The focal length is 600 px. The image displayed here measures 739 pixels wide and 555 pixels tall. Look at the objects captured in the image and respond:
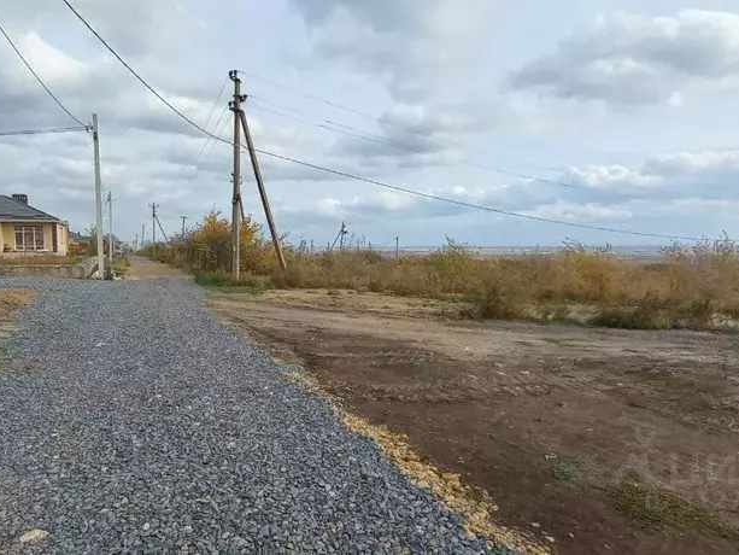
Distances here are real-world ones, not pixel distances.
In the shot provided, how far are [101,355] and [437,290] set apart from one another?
48.4 ft

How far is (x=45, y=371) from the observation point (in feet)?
21.1

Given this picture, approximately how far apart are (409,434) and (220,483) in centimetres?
210

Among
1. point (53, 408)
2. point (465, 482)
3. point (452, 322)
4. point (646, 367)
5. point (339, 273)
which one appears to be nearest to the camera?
point (465, 482)

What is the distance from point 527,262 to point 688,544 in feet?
63.5

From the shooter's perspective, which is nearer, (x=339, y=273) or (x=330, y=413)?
(x=330, y=413)

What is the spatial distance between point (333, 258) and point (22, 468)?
21082 mm

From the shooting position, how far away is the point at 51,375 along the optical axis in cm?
621

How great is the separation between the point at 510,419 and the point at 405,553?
324 cm

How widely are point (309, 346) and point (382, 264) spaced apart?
577 inches

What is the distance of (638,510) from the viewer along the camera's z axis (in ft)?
12.9

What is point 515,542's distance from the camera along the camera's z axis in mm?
3301

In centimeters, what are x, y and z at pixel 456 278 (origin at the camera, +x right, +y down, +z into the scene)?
(312, 2, 2200)

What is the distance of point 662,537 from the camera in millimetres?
3601

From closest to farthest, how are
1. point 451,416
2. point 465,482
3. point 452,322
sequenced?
point 465,482, point 451,416, point 452,322

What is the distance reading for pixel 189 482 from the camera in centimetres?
353

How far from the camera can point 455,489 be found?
158 inches

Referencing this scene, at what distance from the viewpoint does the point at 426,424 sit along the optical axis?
5.62m

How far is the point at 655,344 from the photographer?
38.5 feet

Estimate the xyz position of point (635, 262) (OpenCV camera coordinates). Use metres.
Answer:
(9.99, -0.57, 23.19)

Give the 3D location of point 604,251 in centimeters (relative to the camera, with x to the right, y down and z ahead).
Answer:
(849, -94, 2227)

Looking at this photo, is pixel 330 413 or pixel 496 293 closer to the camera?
pixel 330 413

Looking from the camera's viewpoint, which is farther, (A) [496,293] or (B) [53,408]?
(A) [496,293]
